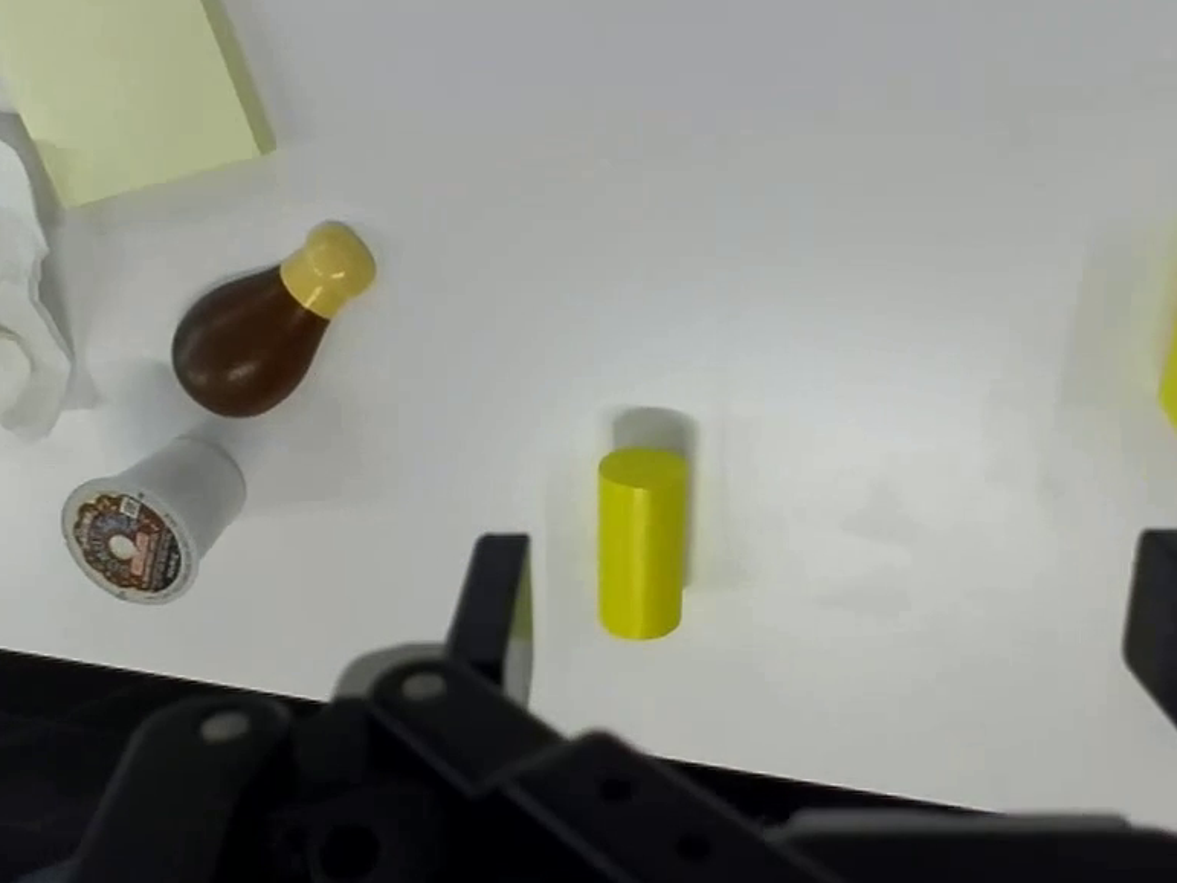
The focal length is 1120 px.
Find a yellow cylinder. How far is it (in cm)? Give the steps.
Pixel: (641, 474)
Edge pixels: (643, 449), (643, 639)
Apparent span = 639 - 449 = 190 px
Physical span: about 6.6 cm
Distance = focal length * physical span / apparent span = 1120 * 6.6 / 190 = 38.9 cm
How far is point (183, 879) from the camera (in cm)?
8.7
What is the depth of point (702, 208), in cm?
34.0
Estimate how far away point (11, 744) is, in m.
1.487
